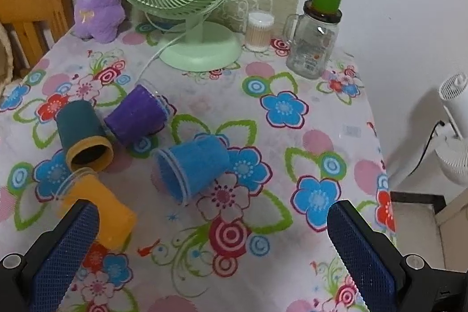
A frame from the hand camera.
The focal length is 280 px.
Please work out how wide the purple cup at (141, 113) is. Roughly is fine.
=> 0.08 m
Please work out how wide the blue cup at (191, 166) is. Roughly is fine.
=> 0.06 m
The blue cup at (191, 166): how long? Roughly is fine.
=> 0.09 m
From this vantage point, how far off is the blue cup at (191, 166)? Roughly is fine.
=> 0.30 m
